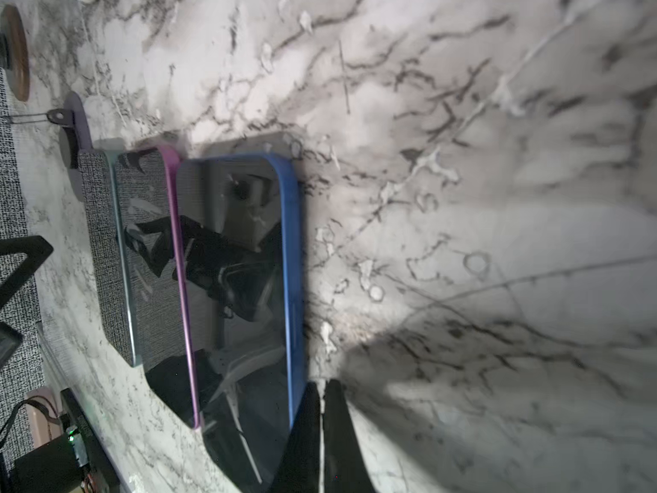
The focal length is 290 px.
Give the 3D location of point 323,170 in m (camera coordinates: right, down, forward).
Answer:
(-0.002, -0.023, 0.092)

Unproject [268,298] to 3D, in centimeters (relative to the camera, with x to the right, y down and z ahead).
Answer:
(-2.2, 1.7, 10.3)

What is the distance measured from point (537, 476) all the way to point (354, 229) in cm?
7.1

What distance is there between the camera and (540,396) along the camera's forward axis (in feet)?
0.223

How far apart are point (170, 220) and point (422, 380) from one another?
125 millimetres

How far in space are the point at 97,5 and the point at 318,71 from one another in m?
0.193

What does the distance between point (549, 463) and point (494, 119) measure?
7.4 centimetres

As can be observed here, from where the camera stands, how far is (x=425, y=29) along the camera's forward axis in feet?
0.225

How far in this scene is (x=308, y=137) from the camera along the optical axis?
9.4 centimetres

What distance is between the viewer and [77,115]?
223mm

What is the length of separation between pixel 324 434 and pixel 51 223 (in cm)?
43.0

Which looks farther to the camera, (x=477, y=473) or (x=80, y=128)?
(x=80, y=128)

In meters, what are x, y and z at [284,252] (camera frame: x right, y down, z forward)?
(-0.015, 0.002, 0.095)

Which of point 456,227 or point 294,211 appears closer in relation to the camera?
point 456,227

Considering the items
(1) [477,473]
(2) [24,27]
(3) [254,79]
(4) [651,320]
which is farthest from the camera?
(2) [24,27]

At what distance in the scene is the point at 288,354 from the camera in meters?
0.103

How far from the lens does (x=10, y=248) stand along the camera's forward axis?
197 millimetres

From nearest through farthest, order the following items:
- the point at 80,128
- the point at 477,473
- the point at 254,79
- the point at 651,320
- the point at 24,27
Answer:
the point at 651,320, the point at 477,473, the point at 254,79, the point at 80,128, the point at 24,27

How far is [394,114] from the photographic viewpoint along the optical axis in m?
0.076

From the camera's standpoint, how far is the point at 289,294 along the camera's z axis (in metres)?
0.099

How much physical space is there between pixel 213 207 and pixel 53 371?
24.27 inches

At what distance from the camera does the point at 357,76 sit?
0.264 feet

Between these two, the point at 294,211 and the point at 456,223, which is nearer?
the point at 456,223
